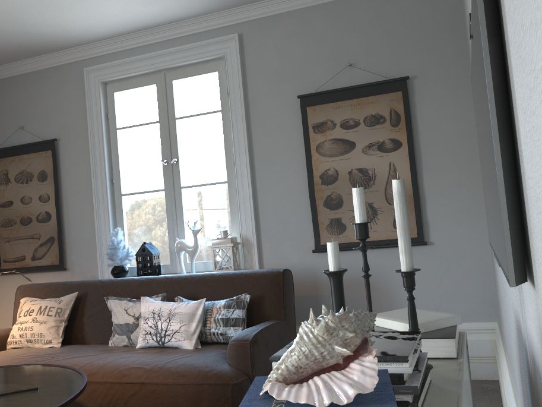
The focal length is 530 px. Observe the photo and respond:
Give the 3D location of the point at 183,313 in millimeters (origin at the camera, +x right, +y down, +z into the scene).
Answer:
(-512, 644, 3116)

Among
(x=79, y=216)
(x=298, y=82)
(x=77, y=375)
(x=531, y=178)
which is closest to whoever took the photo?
(x=531, y=178)

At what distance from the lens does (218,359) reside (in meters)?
2.80

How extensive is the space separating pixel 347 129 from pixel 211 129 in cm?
111

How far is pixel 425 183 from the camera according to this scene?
3.50m

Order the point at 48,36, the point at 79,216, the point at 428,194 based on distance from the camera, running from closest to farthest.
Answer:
1. the point at 428,194
2. the point at 48,36
3. the point at 79,216

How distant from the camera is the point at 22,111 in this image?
15.6 feet

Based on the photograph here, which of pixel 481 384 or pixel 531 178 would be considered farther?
pixel 481 384

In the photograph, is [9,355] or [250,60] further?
[250,60]

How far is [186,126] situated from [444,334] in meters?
3.26

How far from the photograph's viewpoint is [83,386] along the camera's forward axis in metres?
2.30

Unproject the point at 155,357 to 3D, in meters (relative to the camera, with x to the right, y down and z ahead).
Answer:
(-0.63, 0.84, 2.91)

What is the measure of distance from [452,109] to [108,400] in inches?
106

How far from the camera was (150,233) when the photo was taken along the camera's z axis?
4.32m

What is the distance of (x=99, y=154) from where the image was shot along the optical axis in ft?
14.5

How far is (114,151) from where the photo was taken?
444cm

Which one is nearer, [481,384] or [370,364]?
[370,364]

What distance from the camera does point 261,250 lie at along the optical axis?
3922 millimetres

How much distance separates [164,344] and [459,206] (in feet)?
6.73

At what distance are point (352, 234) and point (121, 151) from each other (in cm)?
208

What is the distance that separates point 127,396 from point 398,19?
2.88 metres

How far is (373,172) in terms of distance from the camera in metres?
3.59

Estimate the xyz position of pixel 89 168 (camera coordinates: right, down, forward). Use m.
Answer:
(-1.53, -0.30, 4.48)
